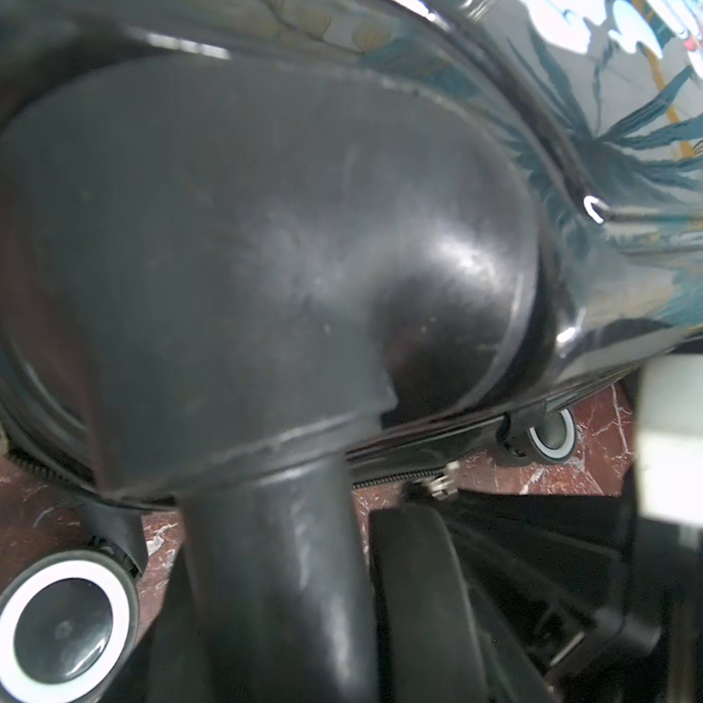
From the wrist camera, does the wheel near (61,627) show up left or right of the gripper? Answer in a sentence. Measured against the claw, the wheel near (61,627) lies left.
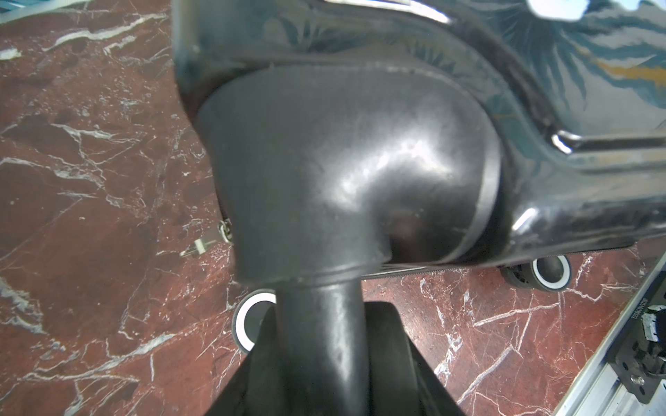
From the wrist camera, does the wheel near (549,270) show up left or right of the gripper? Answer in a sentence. Measured against the claw, the wheel near (549,270) lies right.
